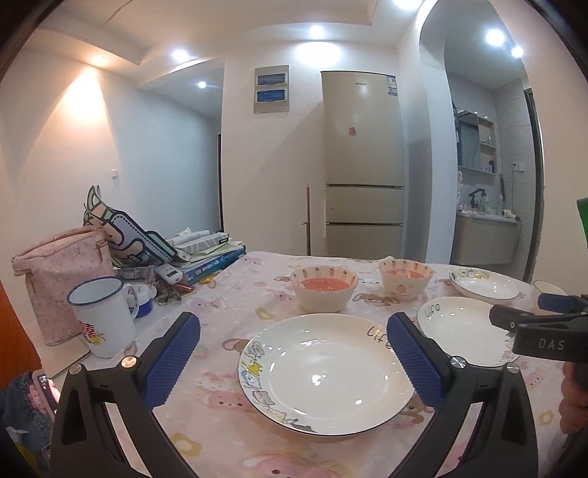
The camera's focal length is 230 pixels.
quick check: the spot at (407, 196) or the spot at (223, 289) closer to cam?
the spot at (223, 289)

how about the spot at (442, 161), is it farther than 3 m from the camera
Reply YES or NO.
NO

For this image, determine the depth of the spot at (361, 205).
1.38 m

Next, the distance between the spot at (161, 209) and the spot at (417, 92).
3.17 m

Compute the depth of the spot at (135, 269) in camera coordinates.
0.41 m

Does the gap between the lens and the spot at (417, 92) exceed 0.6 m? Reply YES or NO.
YES

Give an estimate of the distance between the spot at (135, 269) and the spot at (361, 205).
1.28 m

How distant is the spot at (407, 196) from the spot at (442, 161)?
0.56 m

